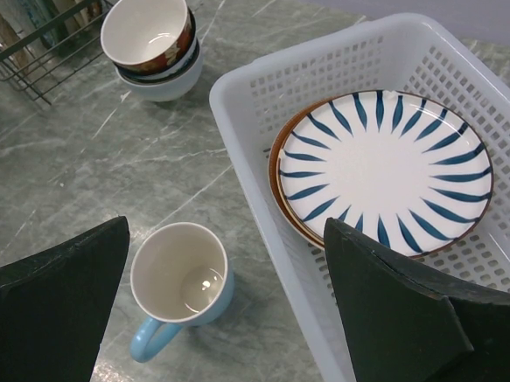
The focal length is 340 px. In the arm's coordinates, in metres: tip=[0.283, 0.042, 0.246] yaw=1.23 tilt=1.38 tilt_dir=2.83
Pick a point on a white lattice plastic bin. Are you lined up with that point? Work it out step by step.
White lattice plastic bin: pixel (403, 52)
Going straight down, the gripper lands at: (263, 310)
Error right in the picture ≈ 0.177 m
Error up in the picture ≈ 0.271 m
Picture right, in the arm's axes = (cos(yaw), sin(yaw)) = (cos(1.23), sin(1.23)) = (0.334, 0.942)
Picture up, in the arm's axes = (-sin(yaw), cos(yaw)) = (-0.942, 0.334)
Move = error right × picture right + error up × picture up = 0.177 × (0.334, 0.942) + 0.271 × (-0.942, 0.334) = (-0.196, 0.257) m
New position = tip + move = (0.283, 0.042) + (-0.196, 0.257) = (0.087, 0.299) m
Distance to move = √((-0.196)² + 0.257²) = 0.323 m
Lined up (within 0.02 m)? 0.323 ≥ 0.02, so no
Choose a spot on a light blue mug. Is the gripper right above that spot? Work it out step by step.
Light blue mug: pixel (182, 276)
Going straight down, the gripper lands at: (263, 310)
Error right in the picture ≈ -0.083 m
Error up in the picture ≈ 0.032 m
Picture right, in the arm's axes = (cos(yaw), sin(yaw)) = (cos(1.23), sin(1.23)) = (0.334, 0.942)
Picture up, in the arm's axes = (-sin(yaw), cos(yaw)) = (-0.942, 0.334)
Move = error right × picture right + error up × picture up = -0.083 × (0.334, 0.942) + 0.032 × (-0.942, 0.334) = (-0.058, -0.067) m
New position = tip + move = (0.283, 0.042) + (-0.058, -0.067) = (0.225, -0.025) m
Distance to move = √((-0.058)² + (-0.067)²) = 0.089 m
Lined up (within 0.02 m)? 0.089 ≥ 0.02, so no
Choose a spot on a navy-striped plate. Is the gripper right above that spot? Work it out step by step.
Navy-striped plate: pixel (386, 163)
Going straight down, the gripper lands at: (263, 310)
Error right in the picture ≈ 0.136 m
Error up in the picture ≈ 0.137 m
Picture right, in the arm's axes = (cos(yaw), sin(yaw)) = (cos(1.23), sin(1.23)) = (0.334, 0.942)
Picture up, in the arm's axes = (-sin(yaw), cos(yaw)) = (-0.942, 0.334)
Move = error right × picture right + error up × picture up = 0.136 × (0.334, 0.942) + 0.137 × (-0.942, 0.334) = (-0.084, 0.174) m
New position = tip + move = (0.283, 0.042) + (-0.084, 0.174) = (0.199, 0.216) m
Distance to move = √((-0.084)² + 0.174²) = 0.193 m
Lined up (within 0.02 m)? 0.193 ≥ 0.02, so no
